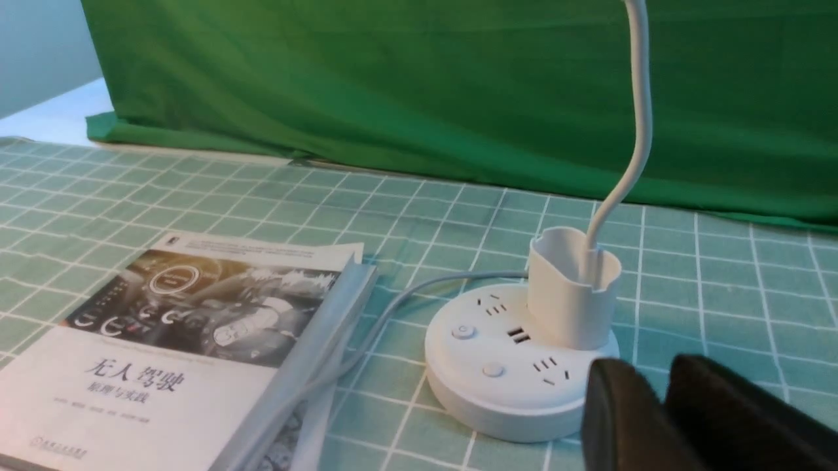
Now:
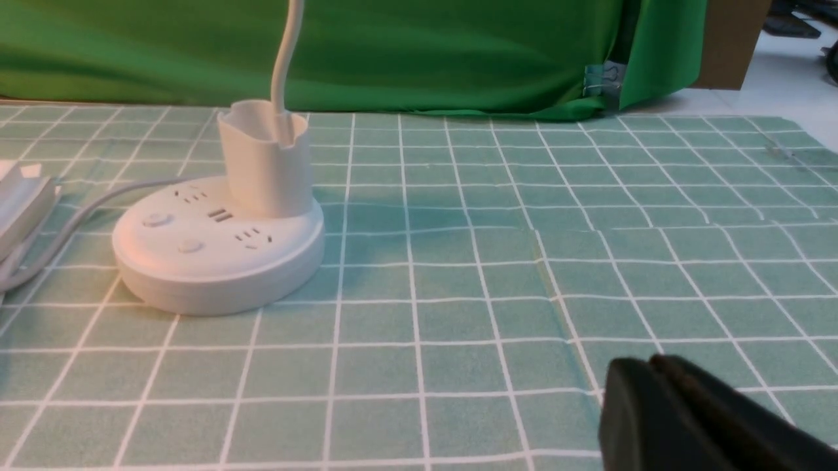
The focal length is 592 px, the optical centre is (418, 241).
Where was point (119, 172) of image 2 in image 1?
[423, 255]
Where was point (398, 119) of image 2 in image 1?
[694, 219]
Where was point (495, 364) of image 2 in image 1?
out of view
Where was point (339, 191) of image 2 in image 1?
[628, 309]
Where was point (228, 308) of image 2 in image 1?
[521, 438]
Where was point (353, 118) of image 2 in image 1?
[643, 212]
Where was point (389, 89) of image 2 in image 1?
[688, 185]
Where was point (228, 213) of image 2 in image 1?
[525, 334]
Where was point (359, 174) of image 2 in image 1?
[649, 288]
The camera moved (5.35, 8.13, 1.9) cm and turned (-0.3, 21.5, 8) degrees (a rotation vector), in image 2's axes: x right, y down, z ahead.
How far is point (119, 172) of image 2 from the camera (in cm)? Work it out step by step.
Match in image 1: (423, 255)
Lens distortion: small
With the camera's turn undone = (423, 255) rotated by (0.3, -21.5, -8) degrees = (193, 268)
Disparity in y = 268 - 172 = 96 px
Pixels from centre = 268 - 241 = 27 px
Depth = (focal length × move down - pixels from centre × move ahead) / disparity = (592 × 8.13 - 27 × 1.9) / 96 = (4812.96 - 51.3) / 96 = 4761.66 / 96 = 49.6 cm
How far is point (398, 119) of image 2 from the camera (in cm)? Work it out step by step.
Match in image 1: (694, 219)
Lens distortion: small
With the camera's turn undone = (694, 219) rotated by (0.3, -21.5, -8) degrees = (450, 198)
Disparity in y = 198 - 119 = 79 px
Pixels from centre = 198 - 241 = -43 px
Depth = (focal length × move down - pixels from centre × move ahead) / disparity = (592 × 8.13 - (-43) × 1.9) / 79 = (4812.96 - (-81.7)) / 79 = 4894.66 / 79 = 62.0 cm
